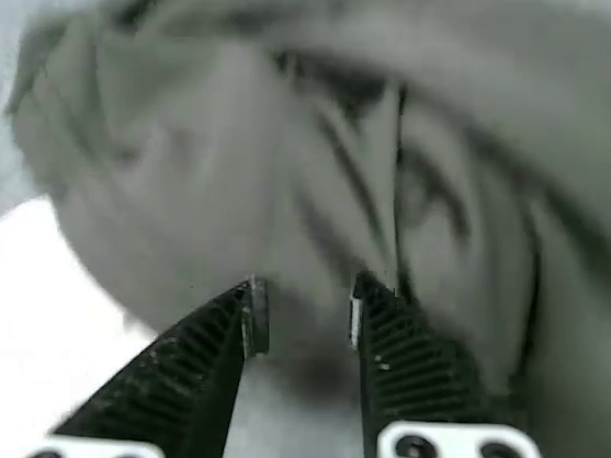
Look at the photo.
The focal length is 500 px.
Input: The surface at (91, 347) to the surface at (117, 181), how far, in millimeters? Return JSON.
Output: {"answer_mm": 54}
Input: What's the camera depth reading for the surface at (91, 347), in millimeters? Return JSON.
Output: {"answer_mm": 158}
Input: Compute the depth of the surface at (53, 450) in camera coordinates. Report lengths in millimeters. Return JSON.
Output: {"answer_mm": 72}
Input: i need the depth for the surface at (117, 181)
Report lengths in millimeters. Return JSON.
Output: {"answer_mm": 158}
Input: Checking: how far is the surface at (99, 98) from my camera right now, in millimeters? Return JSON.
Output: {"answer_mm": 166}
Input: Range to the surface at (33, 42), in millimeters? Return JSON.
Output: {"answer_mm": 166}
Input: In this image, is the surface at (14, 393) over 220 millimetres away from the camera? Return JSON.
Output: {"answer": false}
